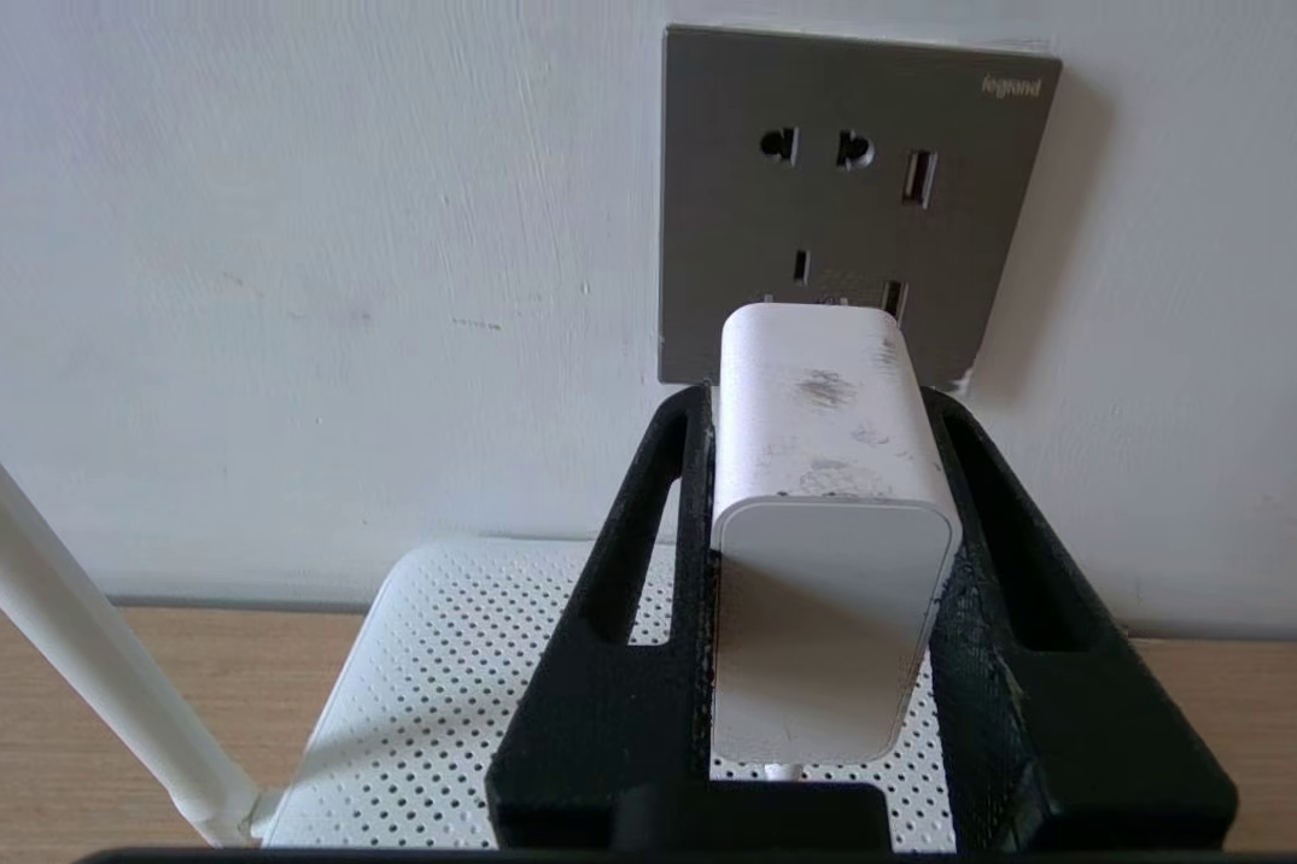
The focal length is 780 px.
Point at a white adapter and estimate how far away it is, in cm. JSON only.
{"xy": [830, 530], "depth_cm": 8.5}
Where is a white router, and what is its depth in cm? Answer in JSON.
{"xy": [428, 675], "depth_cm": 22.0}
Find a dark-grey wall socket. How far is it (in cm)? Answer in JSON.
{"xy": [857, 181], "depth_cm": 17.6}
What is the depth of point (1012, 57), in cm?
16.1
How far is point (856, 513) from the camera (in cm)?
8.3
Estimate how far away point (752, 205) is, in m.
0.18
